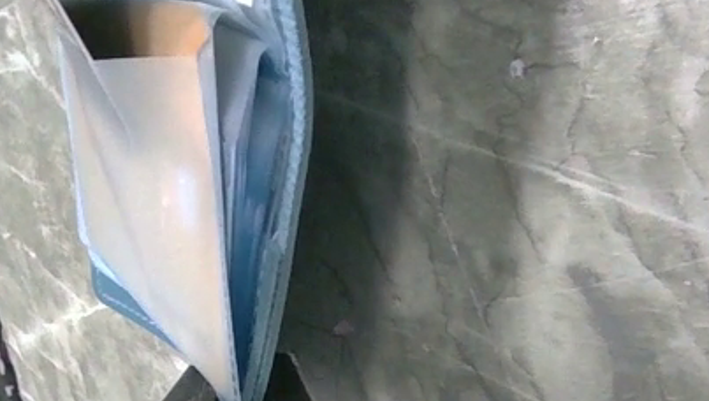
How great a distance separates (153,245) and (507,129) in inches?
2.43

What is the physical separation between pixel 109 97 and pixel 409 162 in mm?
55

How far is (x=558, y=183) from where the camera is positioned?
0.359ft

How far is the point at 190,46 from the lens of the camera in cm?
11.8

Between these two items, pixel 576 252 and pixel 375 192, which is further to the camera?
pixel 375 192

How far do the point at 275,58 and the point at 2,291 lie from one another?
0.568ft

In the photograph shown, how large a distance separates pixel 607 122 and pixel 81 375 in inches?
6.87

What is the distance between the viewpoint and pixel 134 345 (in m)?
0.194

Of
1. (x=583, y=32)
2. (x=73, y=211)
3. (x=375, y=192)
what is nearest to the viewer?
(x=583, y=32)

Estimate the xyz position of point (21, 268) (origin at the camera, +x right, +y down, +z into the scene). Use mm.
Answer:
(-105, 21, 230)

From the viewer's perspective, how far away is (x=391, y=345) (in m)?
0.136

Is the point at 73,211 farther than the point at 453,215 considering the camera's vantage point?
Yes

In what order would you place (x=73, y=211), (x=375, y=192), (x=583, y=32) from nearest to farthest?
(x=583, y=32)
(x=375, y=192)
(x=73, y=211)

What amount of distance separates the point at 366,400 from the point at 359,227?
0.034m

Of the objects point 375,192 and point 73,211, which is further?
point 73,211

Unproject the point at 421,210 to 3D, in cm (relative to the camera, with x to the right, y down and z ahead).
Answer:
(1.0, 0.2, 12.6)

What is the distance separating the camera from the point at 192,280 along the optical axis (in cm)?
12.1

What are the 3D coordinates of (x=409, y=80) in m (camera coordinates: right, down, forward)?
(0.008, -0.018, 0.122)

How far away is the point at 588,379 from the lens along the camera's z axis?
0.370 ft

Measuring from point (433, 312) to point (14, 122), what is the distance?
142 millimetres

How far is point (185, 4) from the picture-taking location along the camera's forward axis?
12.3 cm

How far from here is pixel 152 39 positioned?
125 millimetres

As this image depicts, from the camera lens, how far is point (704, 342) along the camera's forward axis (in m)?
0.101
